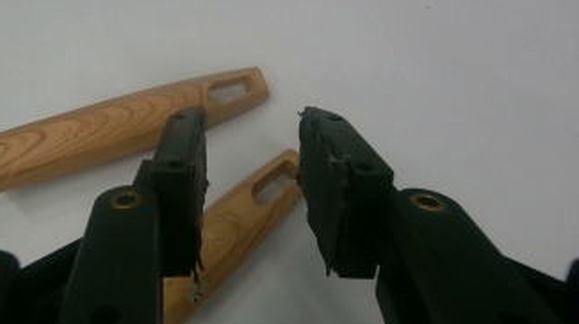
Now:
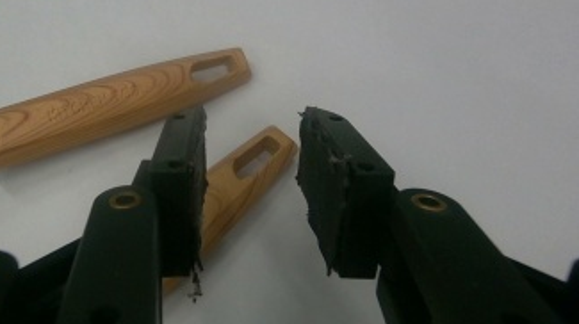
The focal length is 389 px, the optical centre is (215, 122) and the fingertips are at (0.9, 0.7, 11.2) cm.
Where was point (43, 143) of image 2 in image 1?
[60, 164]
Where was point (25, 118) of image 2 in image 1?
[42, 138]
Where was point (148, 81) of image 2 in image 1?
[166, 101]
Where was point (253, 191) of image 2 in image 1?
[273, 217]
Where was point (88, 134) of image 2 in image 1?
[104, 154]
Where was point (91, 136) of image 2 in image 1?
[107, 156]
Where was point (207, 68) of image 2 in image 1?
[224, 87]
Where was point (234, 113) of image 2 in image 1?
[251, 134]
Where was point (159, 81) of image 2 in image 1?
[177, 101]
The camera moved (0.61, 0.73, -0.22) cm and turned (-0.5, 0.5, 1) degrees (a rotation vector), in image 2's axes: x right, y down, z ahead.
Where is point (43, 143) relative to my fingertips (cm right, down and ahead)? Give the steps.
Match in image 1: (60, 164)
Lens distortion: small
With the camera's turn undone = (60, 164) rotated by (0.5, -0.5, -1) degrees = (57, 163)
Parallax in y = 163 − 143 = 20 px
Pixels from centre = 163 − 122 = 41 px
Depth = (focal length × move down − pixels from centre × move ahead) ÷ parallax = (389 × 0.73 − 41 × (-0.22)) ÷ 20 = (283.97 − (-9.02)) ÷ 20 = 292.99 ÷ 20 = 14.6 cm
Right of the camera = (x − centre x) × depth ÷ focal length = (43 − 215) × 14.6 ÷ 389 = -6.5 cm
Down from the camera = (y − centre y) × depth ÷ focal length = (143 − 122) × 14.6 ÷ 389 = 0.8 cm
Offset = (right, down, depth) − fingertips = (-6.5, 0.8, 14.6) − (0.9, 0.7, 11.2) = (-7.4, 0.1, 3.4) cm
Between the fingers? no
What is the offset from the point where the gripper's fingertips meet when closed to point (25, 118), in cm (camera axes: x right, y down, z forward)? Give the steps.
Match in image 1: (42, 138)
Lens distortion: small
With the camera's turn undone = (42, 138) rotated by (0.5, -0.5, -1) degrees = (38, 138)
Parallax in y = 138 − 118 = 20 px
Pixels from centre = 138 − 122 = 16 px
Depth = (focal length × move down − pixels from centre × move ahead) ÷ parallax = (389 × 0.73 − 16 × (-0.22)) ÷ 20 = (283.97 − (-3.52)) ÷ 20 = 287.49 ÷ 20 = 14.4 cm
Right of the camera = (x − centre x) × depth ÷ focal length = (25 − 215) × 14.4 ÷ 389 = -7.0 cm
Down from the camera = (y − centre y) × depth ÷ focal length = (118 − 122) × 14.4 ÷ 389 = -0.1 cm
Offset = (right, down, depth) − fingertips = (-7.0, -0.1, 14.4) − (0.9, 0.7, 11.2) = (-7.9, -0.8, 3.2) cm
Between the fingers? no
